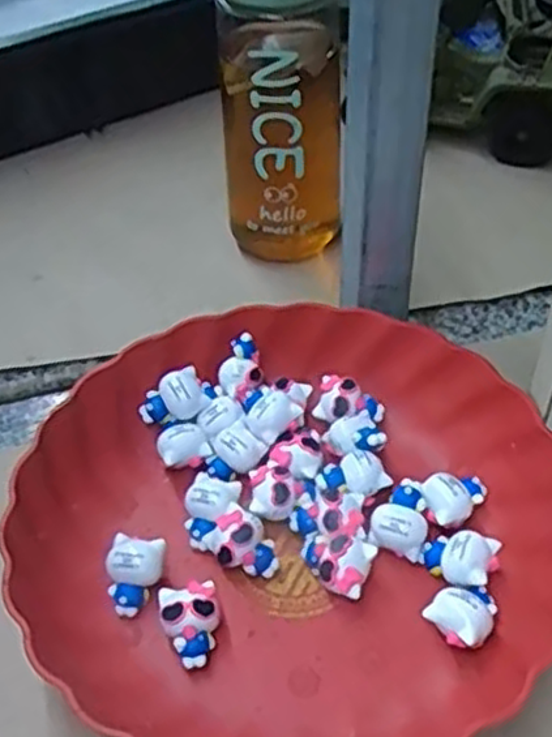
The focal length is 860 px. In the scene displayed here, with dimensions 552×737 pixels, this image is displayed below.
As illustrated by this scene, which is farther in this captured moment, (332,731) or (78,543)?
(78,543)

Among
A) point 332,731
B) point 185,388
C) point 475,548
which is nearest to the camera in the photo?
point 332,731

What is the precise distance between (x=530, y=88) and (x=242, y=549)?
0.397 m

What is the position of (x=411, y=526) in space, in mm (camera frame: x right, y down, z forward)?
(63, 73, 396)

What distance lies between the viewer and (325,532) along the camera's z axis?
39.6cm

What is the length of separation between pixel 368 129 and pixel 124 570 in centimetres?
23.1

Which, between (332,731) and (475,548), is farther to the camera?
(475,548)

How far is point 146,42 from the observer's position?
0.670 metres

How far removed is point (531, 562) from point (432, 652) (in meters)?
0.059

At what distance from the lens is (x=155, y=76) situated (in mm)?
708

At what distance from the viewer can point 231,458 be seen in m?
0.432

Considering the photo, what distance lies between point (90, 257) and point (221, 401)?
20.3cm

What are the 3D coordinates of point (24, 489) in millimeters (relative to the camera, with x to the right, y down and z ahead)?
(-116, 56, 391)

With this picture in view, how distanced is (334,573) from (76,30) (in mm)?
455

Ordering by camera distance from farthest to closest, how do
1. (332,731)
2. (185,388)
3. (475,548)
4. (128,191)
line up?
(128,191) → (185,388) → (475,548) → (332,731)

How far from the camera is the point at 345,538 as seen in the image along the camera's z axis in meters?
0.387

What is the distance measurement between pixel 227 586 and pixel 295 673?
0.050 m

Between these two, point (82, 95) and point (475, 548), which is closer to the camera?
point (475, 548)

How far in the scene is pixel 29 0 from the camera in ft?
2.873

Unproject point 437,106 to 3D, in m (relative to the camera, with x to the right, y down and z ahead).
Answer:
(0.124, -0.201, 0.658)

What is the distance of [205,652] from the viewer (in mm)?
366

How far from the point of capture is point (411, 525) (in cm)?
39.6

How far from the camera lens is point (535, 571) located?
368mm
